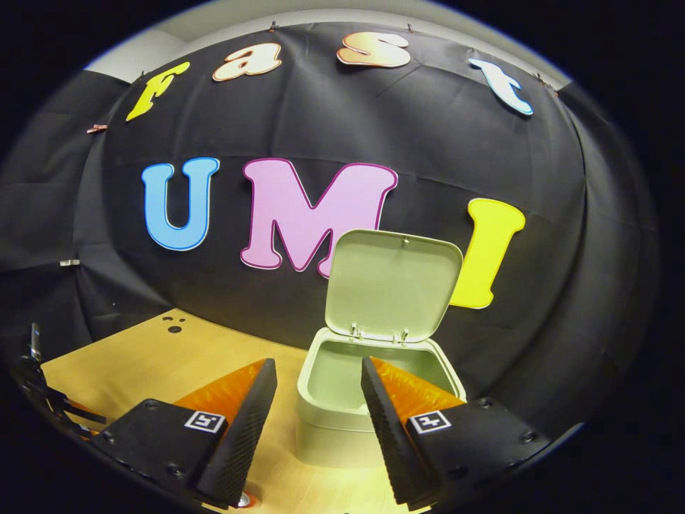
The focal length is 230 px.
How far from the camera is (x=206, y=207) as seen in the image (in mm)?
510

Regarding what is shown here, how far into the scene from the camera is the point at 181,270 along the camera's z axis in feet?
1.970

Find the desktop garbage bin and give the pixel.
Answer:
(361,400)

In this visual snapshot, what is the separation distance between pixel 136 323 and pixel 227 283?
1.911 ft

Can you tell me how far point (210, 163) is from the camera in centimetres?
47.0

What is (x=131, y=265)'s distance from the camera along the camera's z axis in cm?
60.5

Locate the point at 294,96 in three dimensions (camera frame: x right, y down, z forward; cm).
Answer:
(-10.2, -44.6, 41.7)

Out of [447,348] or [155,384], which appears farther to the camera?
[447,348]

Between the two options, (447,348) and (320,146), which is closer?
(320,146)

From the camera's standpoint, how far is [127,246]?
0.564 metres

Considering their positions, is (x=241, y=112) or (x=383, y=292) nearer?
(x=383, y=292)

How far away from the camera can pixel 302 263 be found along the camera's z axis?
53.3 centimetres

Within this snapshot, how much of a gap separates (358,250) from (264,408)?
251 millimetres

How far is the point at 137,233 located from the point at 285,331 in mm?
643

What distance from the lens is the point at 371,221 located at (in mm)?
478

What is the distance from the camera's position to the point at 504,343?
521 millimetres

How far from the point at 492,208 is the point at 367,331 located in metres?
0.397

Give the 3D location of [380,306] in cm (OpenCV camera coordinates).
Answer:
(5.9, 8.5, 33.9)
